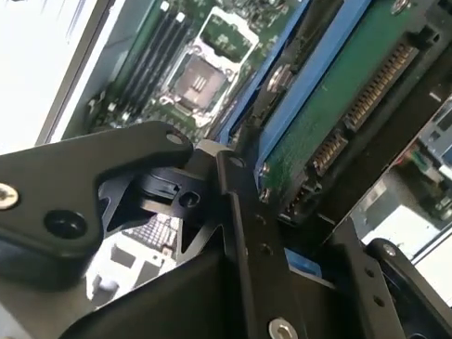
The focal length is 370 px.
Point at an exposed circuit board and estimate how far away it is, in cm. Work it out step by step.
Location: (218, 17)
Edges: (141, 30), (241, 84)
Apparent span = sqrt((241 - 141)^2 + (84 - 30)^2) = 114 px
Physical span ≈ 13.8 cm
Distance from the camera = focal length * physical span / apparent span = 370 * 13.8 / 114 = 44.8 cm
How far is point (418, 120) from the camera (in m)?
0.09
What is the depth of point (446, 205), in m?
0.41
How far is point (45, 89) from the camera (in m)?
0.51
